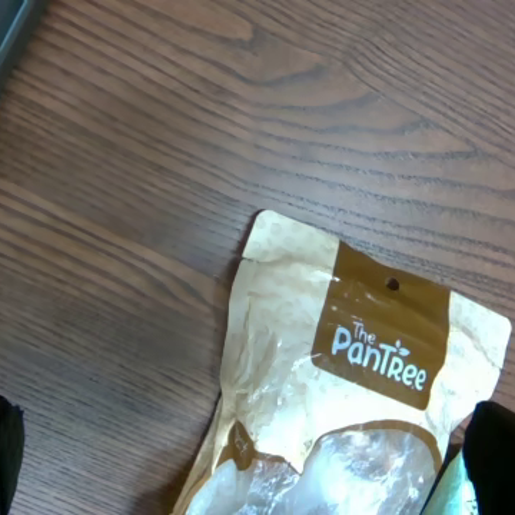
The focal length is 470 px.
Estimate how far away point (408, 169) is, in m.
0.242
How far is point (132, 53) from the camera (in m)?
0.224
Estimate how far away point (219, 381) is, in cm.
24.1
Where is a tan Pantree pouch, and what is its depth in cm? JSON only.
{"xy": [365, 351], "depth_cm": 21.4}
